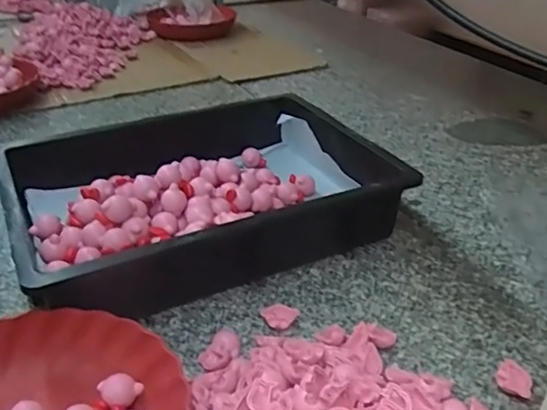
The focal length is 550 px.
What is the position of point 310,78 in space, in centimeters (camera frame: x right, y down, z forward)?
(7.8, -26.8, 116.5)

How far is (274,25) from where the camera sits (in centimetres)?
154.6

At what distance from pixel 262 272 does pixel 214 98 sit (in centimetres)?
55.4

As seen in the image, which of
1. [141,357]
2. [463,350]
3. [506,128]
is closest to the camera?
[141,357]

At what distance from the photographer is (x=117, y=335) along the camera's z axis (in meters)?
0.494

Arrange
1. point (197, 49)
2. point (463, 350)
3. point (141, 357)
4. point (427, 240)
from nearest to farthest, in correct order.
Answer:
point (141, 357) < point (463, 350) < point (427, 240) < point (197, 49)

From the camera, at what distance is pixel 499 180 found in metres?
0.808

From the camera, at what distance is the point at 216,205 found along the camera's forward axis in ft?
2.062

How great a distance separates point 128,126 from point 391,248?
0.374m

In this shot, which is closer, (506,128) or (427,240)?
(427,240)

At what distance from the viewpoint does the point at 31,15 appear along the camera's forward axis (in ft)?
4.463

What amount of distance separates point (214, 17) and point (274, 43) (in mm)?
164

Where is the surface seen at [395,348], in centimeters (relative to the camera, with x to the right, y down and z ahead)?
(11.7, 13.8, 53.3)

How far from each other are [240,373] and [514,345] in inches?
10.75

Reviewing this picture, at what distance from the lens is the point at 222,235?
21.51 inches

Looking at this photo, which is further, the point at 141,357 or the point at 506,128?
the point at 506,128

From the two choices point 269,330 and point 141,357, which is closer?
point 141,357

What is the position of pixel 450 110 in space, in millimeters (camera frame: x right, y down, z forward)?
(322, -172, 1015)

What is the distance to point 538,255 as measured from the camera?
0.660 meters

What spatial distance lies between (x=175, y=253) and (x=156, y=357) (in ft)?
0.343

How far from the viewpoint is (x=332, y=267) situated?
2.094 feet

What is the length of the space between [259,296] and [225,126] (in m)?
0.315

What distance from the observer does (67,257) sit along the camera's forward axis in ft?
1.757
